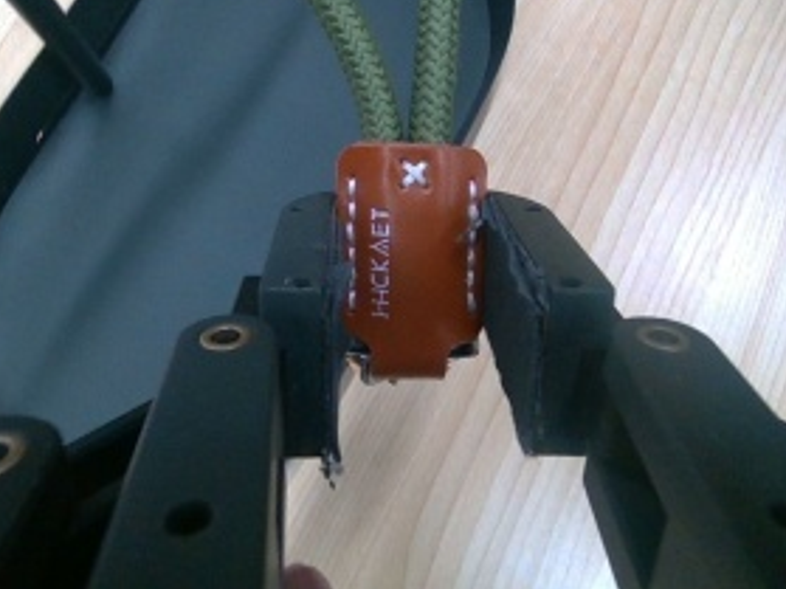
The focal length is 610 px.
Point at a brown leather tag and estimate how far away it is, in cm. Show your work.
Pixel: (409, 190)
Edge pixels: (411, 145), (411, 376)
Span in pixels = 376 - 145 = 231 px
True span ≈ 3.8 cm
Distance from the camera = focal length × true span / span in pixels = 610 × 3.8 / 231 = 10.0 cm
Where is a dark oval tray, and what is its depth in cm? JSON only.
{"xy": [97, 238], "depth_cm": 24.7}
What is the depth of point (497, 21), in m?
0.265
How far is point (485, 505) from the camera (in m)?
0.247
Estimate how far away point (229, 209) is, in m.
0.253
